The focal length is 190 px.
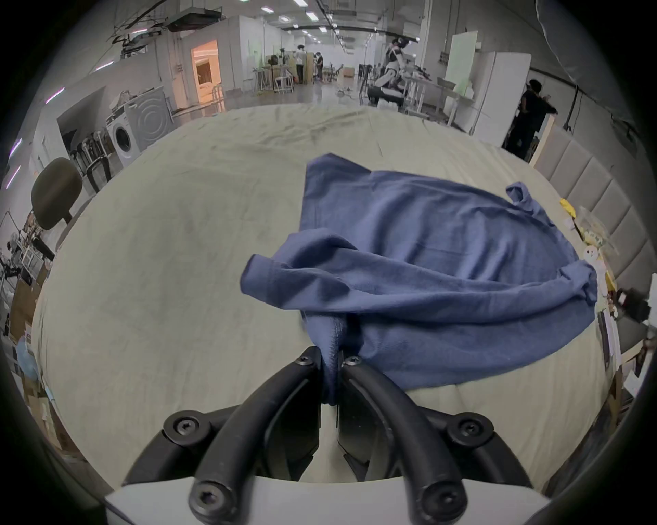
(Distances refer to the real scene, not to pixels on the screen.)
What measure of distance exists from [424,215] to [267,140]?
1.162 ft

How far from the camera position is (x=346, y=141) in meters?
0.36

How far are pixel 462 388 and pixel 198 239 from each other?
1.007 ft

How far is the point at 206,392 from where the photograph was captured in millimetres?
111

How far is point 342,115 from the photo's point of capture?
50.5 cm

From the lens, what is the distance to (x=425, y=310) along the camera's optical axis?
130mm

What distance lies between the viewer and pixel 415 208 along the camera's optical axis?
0.23 meters

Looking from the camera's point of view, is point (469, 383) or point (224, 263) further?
point (224, 263)

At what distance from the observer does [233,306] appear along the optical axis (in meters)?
0.15

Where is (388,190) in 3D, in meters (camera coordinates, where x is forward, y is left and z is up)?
(0.245, -0.081, 0.099)

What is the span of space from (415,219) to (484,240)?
103 millimetres

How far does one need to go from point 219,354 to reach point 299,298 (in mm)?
87

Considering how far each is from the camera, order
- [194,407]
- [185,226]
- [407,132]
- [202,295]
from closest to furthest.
[194,407] < [202,295] < [185,226] < [407,132]

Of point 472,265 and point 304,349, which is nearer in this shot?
point 304,349

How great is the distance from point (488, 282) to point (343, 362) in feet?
0.54

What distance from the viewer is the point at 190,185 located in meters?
0.26

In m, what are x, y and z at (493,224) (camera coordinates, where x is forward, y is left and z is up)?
(0.233, -0.259, 0.061)

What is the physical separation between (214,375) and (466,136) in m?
1.03

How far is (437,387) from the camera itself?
118 millimetres

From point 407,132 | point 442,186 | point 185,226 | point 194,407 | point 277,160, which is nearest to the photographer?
point 194,407

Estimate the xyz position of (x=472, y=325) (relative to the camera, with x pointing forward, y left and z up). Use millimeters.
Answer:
(136, -127, -55)

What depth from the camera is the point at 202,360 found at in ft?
0.41

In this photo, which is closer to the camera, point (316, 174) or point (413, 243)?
point (413, 243)
